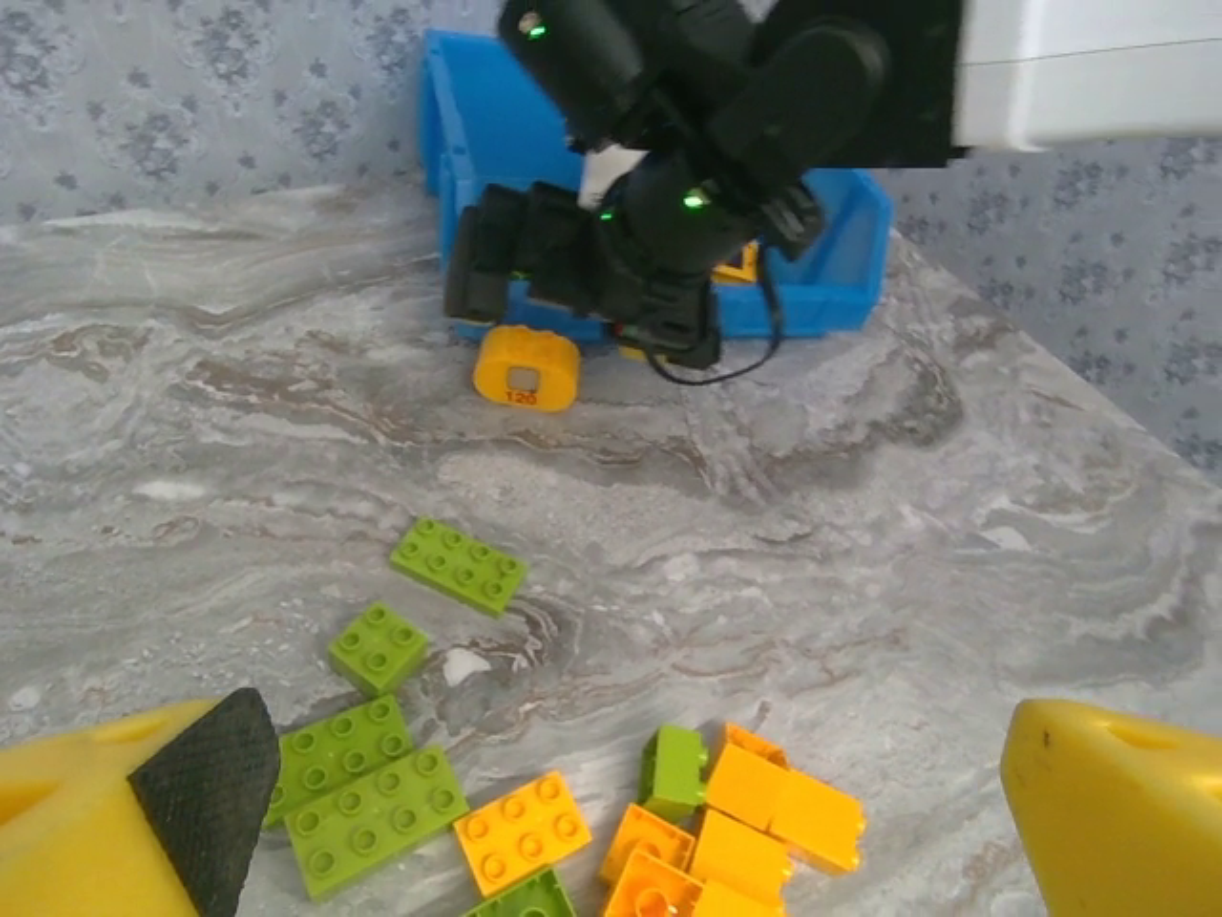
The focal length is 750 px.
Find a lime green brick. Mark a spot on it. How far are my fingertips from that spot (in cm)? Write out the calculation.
Where the fingertips would meet: pixel (630, 741), depth ≈ 9.3 cm
Lime green brick: pixel (434, 553), depth ≈ 38.5 cm
Forward = object depth - fingertip depth = 38.5 - 9.3 = 29.2 cm
Right of the fingertips ≈ -9.7 cm
Down from the fingertips ≈ 1.3 cm
Straight-line distance = √(forward² + right² + down²) = √(29.2² + (-9.7)² + 1.3²) = 30.8 cm
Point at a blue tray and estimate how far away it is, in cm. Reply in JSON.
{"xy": [489, 128], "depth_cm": 58.1}
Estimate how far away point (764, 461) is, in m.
0.495
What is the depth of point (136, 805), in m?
0.071
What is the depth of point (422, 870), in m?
0.301
